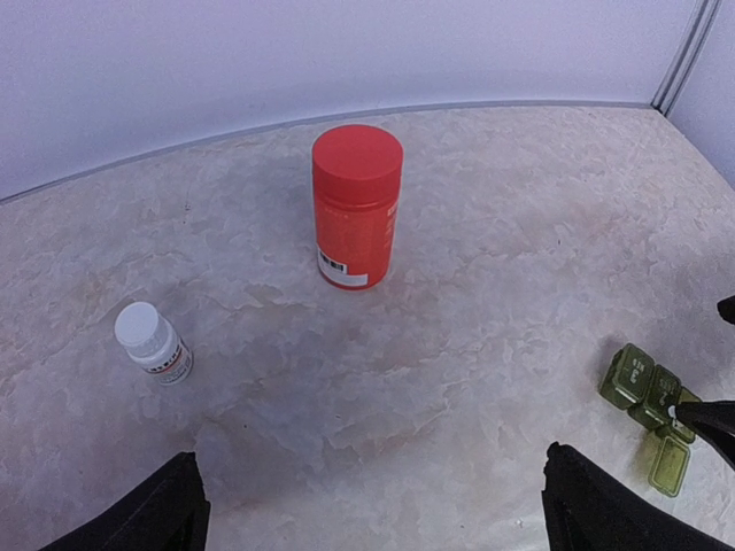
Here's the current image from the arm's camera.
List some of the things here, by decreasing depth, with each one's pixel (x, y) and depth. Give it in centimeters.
- green pill organizer: [649, 392]; 22.8 cm
- red plastic jar: [357, 169]; 21.0 cm
- white pill bottle: [148, 339]; 19.9 cm

